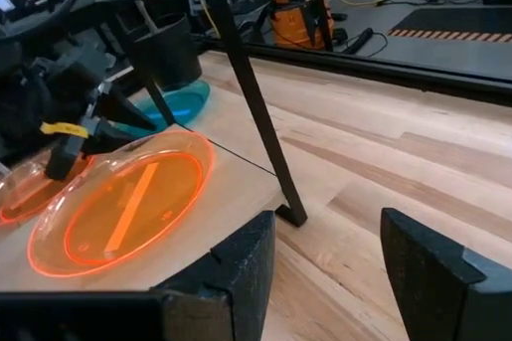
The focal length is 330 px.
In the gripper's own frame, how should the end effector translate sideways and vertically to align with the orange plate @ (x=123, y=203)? 15.8 cm left; 6.8 cm down
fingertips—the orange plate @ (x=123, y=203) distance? 22.7 cm
